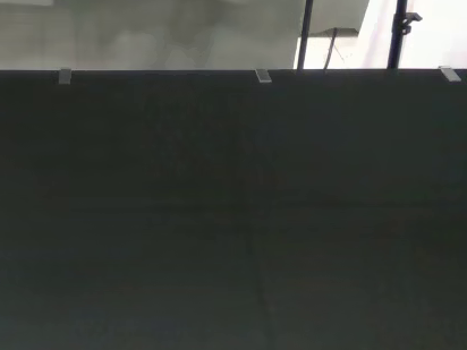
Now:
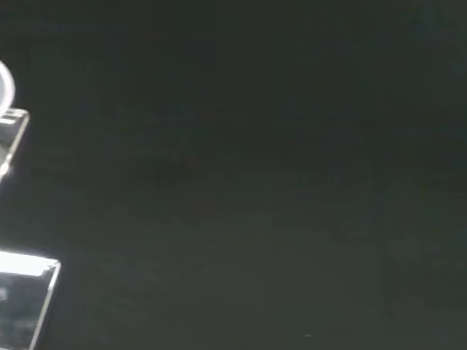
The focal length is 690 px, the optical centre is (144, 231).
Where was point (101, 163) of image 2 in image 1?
[6, 268]
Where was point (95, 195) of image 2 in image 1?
[2, 297]
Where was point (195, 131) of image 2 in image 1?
[91, 232]
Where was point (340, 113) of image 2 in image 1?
[217, 208]
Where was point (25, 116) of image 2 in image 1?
out of view
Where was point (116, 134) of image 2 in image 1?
[18, 240]
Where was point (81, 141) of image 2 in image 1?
out of view
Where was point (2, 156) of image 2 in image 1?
out of view
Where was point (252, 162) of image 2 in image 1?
[145, 255]
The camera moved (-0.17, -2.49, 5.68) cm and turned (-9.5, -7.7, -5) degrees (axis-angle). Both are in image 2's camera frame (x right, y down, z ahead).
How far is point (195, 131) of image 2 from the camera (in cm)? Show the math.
In image 1: (91, 232)
Lens distortion: small
Without the rotation = (91, 232) rotated by (9.5, 7.7, 5) degrees = (189, 116)
Disparity in y = 116 - 131 = -15 px
Pixels from centre = 116 - 231 = -115 px
Depth = (focal length · move down - pixels from centre · move ahead) / disparity = (690 · (-2.49) - (-115) · 5.68) / (-15) = (-1718.1 - (-653.2)) / (-15) = -1064.9 / (-15) = 71.0 cm
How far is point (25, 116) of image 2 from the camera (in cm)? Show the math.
In image 1: out of view, so can't triangulate
Estimated depth ≈ 44.3 cm
